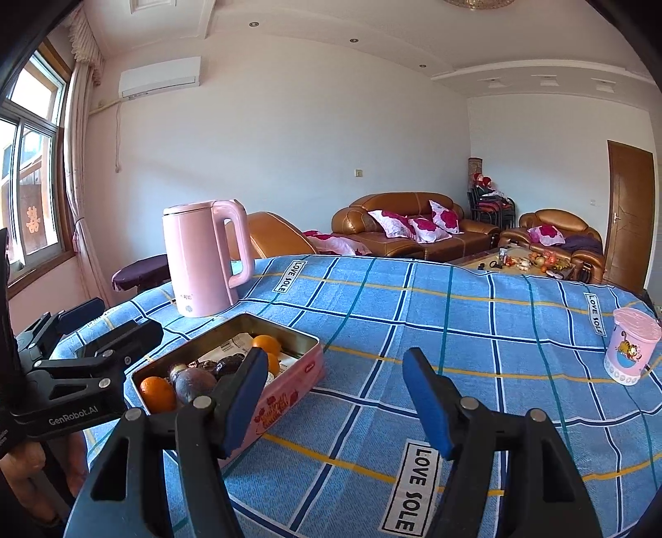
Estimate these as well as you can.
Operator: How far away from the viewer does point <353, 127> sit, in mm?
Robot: It's about 2498 mm away.
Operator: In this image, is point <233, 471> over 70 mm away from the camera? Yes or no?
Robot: yes
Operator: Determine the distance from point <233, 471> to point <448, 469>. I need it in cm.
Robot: The distance is about 18.7 cm.
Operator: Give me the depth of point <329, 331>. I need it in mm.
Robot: Close to 378 mm.
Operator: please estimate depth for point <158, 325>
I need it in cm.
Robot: Around 13.6 cm.
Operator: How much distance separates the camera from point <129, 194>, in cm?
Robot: Its depth is about 159.4 cm.
